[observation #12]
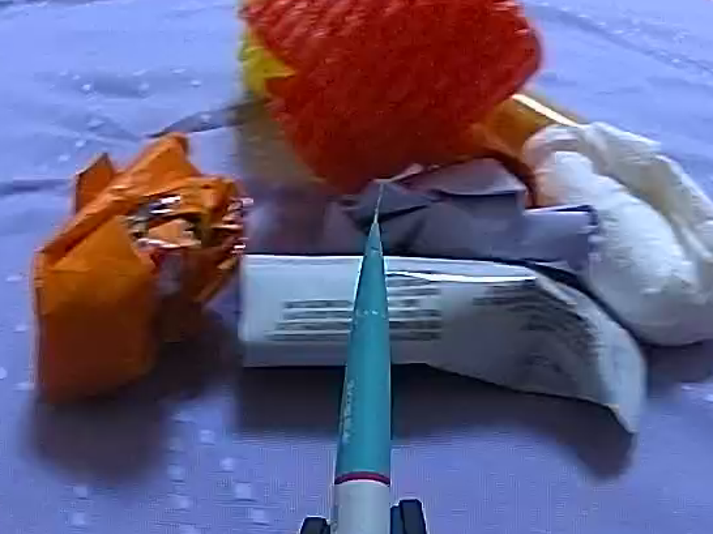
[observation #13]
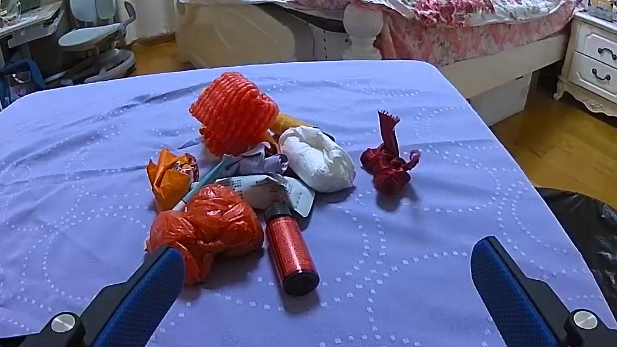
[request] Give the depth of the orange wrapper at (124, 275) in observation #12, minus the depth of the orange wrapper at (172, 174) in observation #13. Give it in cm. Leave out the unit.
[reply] -10.5
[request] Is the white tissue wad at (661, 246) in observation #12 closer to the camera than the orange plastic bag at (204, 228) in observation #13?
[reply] yes
